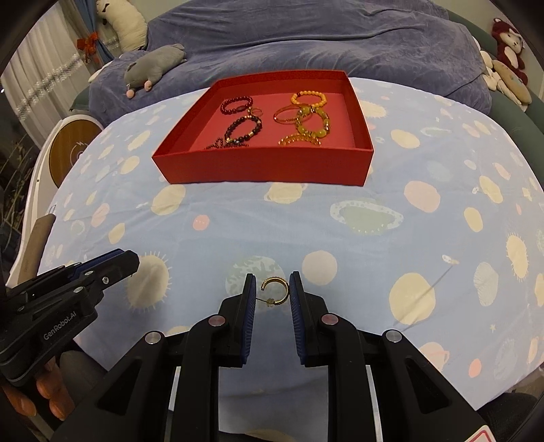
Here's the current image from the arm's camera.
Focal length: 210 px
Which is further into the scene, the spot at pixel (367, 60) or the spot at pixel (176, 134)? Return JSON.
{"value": "spot at pixel (367, 60)"}

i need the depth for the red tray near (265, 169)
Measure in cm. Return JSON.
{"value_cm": 20.6}

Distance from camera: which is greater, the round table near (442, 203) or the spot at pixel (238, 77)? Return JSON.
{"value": "spot at pixel (238, 77)"}

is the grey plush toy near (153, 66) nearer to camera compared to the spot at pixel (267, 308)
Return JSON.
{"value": false}

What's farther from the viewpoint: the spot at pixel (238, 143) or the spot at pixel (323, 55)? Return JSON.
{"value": "spot at pixel (323, 55)"}

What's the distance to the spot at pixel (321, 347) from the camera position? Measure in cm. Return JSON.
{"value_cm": 6.4}

